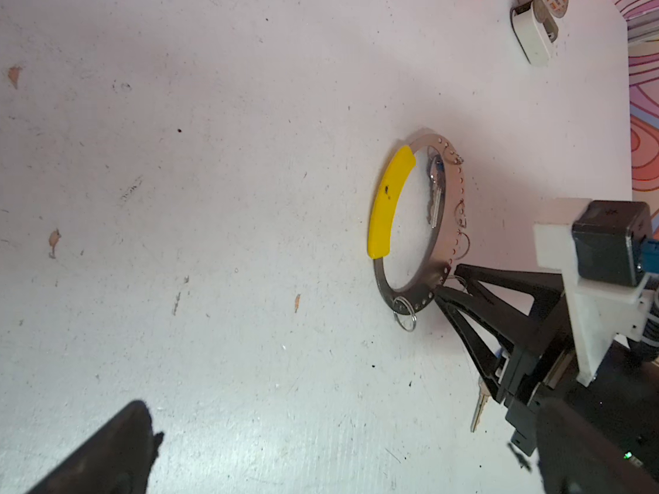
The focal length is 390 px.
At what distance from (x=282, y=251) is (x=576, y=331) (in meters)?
0.165

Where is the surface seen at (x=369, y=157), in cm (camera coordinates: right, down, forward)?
(2.9, -6.1, 27.3)

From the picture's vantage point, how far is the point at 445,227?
1.043 ft

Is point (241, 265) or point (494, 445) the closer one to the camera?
point (241, 265)

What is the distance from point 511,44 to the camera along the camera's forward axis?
397mm

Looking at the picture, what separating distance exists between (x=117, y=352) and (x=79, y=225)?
0.055 metres

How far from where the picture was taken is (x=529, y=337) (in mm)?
236

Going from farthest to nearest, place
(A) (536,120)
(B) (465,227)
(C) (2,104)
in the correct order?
(A) (536,120) → (B) (465,227) → (C) (2,104)

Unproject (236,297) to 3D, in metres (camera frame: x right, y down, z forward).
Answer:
(-0.049, 0.024, 0.216)

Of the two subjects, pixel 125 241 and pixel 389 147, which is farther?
pixel 389 147

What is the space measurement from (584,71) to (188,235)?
590 mm

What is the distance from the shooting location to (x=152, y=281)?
0.190 m

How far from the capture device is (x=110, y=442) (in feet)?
0.279

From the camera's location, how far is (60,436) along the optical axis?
0.563 feet

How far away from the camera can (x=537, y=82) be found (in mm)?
435

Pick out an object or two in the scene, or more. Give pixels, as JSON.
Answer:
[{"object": "keyring", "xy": [410, 294]}]

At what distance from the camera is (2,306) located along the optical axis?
0.519 ft

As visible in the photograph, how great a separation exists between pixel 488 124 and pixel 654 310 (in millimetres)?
229
